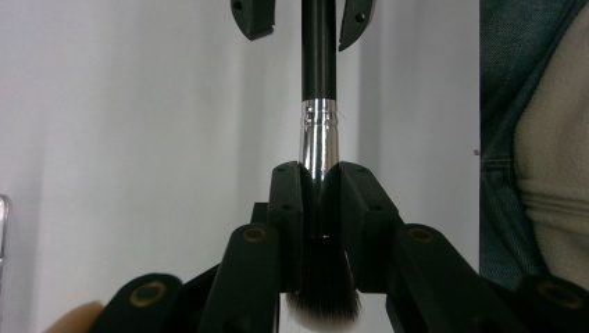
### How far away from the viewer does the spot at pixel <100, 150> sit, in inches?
The depth is 8.0in.

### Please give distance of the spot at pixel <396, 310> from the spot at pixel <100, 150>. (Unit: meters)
It's about 0.211m.

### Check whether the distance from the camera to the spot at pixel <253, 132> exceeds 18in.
no

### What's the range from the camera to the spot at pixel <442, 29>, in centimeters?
Looks like 18.3cm.

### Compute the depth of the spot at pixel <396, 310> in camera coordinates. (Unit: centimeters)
Maybe 6.6cm.

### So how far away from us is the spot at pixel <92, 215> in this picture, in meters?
Roughly 0.201m from the viewpoint.

